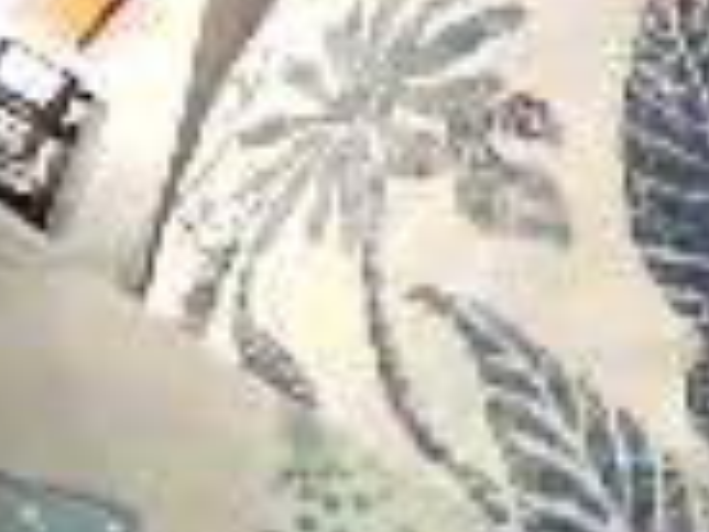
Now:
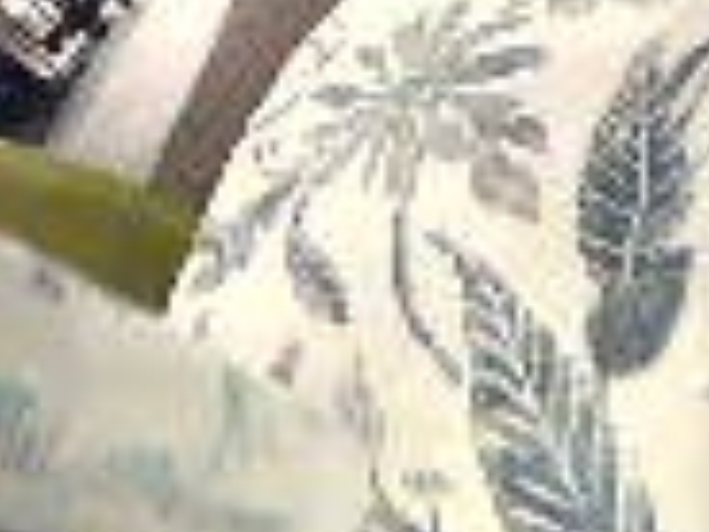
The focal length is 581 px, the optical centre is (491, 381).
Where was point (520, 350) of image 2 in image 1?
[591, 454]
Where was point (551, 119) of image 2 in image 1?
[552, 91]
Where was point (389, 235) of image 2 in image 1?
[360, 301]
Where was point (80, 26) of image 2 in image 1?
[50, 134]
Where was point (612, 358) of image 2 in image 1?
out of view
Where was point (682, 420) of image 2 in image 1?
out of view
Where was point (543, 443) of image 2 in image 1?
out of view
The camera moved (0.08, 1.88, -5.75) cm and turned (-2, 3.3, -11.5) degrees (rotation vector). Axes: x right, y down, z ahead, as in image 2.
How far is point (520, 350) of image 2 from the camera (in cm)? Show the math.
Same point in image 1: (591, 454)
Lens distortion: small
Without the rotation = (591, 454) rotated by (2, -3.3, 11.5) degrees = (542, 448)
Parallax in y = 448 − 350 = 98 px
Pixels from centre = 448 − 381 = 67 px
Depth = (focal length × move down − pixels from centre × move ahead) / parallax = (581 × 1.88 − 67 × (-5.75)) / 98 = (1092.28 − (-385.25)) / 98 = 1477.53 / 98 = 15.1 cm
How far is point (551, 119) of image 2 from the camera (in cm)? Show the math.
Same point in image 1: (552, 91)
Lens distortion: too large to triangulate
Depth ≈ 17.3 cm
